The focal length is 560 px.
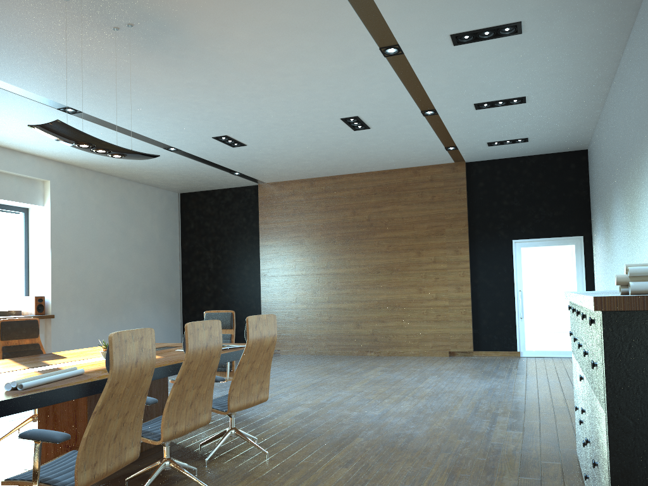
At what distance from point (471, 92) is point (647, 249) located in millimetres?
2927

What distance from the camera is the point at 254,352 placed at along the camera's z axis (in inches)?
172

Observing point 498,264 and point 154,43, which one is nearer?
point 154,43

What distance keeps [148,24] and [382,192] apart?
6.86m

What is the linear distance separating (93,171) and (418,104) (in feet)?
21.2

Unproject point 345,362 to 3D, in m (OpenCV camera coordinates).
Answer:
(0.39, 1.72, 10.32)

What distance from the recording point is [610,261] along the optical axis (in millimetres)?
7656

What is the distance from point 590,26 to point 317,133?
4.17 m

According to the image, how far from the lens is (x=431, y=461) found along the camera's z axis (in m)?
4.18

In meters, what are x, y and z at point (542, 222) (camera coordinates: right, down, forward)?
(4.00, -0.85, 10.27)

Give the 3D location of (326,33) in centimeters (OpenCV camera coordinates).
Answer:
(3, -221, 526)

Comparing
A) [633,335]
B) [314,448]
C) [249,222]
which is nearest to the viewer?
[633,335]

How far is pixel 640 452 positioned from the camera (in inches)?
82.0

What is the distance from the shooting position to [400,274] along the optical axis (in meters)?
11.1

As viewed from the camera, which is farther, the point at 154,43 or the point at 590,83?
the point at 590,83

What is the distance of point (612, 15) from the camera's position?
16.7 feet

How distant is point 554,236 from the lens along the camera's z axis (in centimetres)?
1019

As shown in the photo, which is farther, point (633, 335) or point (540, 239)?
point (540, 239)

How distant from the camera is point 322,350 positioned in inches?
456

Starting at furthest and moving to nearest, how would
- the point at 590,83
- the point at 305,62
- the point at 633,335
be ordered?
the point at 590,83 → the point at 305,62 → the point at 633,335

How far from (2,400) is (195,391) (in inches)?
46.6

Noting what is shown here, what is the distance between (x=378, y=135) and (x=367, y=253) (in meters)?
3.14

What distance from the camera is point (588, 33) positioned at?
17.8 ft
